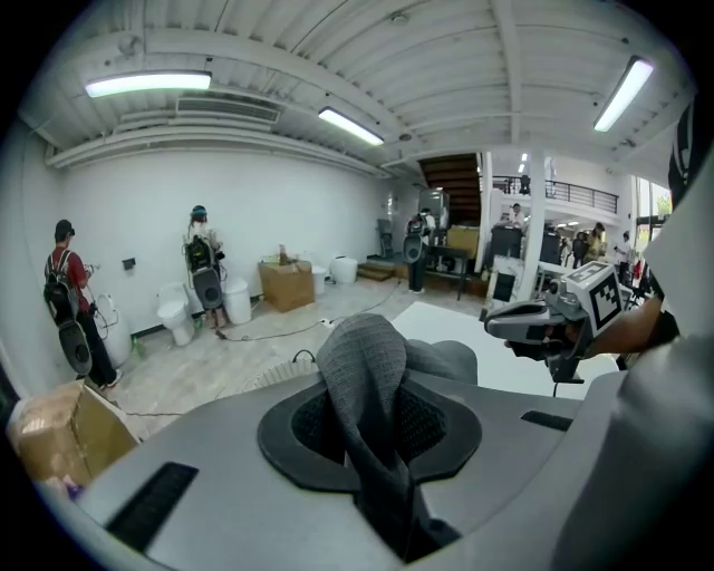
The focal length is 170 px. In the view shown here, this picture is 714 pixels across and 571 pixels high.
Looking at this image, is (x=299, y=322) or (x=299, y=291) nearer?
(x=299, y=322)

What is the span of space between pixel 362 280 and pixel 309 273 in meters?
1.49

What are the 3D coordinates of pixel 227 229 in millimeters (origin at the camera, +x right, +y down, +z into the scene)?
(-2027, -826, 2058)

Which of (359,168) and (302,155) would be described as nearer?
(302,155)

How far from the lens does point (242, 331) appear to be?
69.56 inches

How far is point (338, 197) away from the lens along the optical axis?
3479mm

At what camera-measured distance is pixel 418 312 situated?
1.19 metres

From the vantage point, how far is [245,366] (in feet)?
4.16

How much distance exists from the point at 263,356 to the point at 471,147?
4255 millimetres

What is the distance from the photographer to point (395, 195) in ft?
16.61

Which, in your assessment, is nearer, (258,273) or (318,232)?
(258,273)

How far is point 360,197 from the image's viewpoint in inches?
156.50

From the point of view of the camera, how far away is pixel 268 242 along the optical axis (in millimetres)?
2596

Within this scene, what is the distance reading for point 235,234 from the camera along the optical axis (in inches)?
85.73

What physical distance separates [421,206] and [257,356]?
3.86 meters

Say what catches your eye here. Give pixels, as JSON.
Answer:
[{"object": "toilet", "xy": [175, 317]}]

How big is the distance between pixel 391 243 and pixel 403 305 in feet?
9.35

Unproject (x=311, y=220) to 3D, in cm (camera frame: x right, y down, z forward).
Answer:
(-100.6, -126.4, 312.7)
